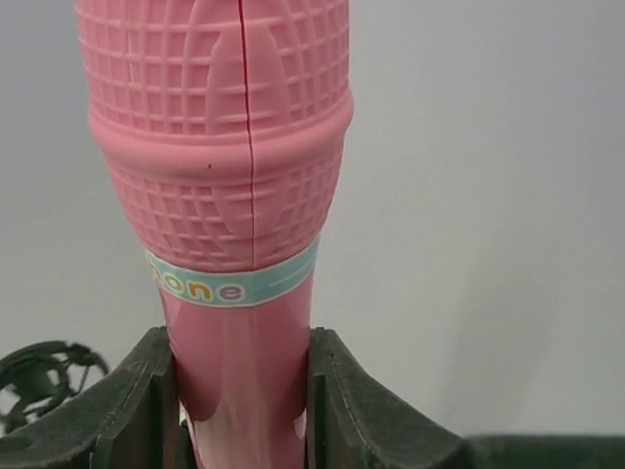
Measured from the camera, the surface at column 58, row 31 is 35.4 centimetres away.
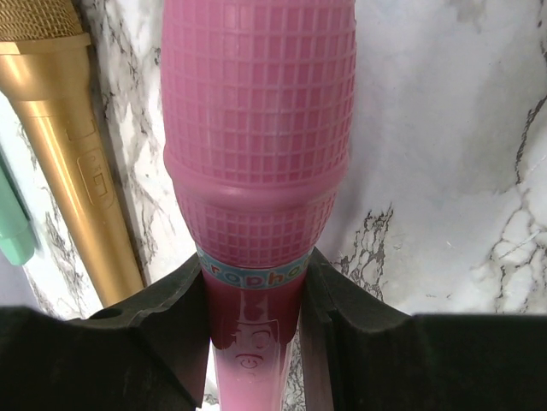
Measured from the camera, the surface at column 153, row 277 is 25.5 centimetres away.
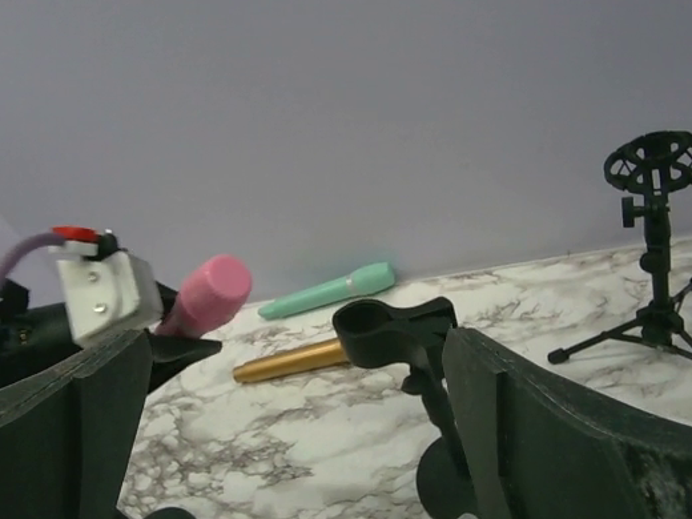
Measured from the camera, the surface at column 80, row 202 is 87.8 centimetres away.
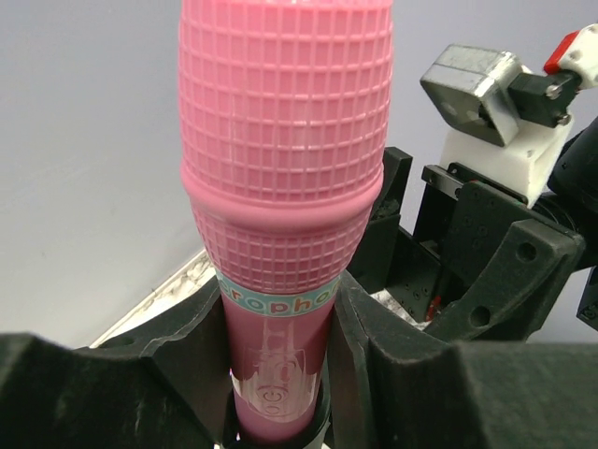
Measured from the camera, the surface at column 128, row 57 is 38.5 centimetres away.
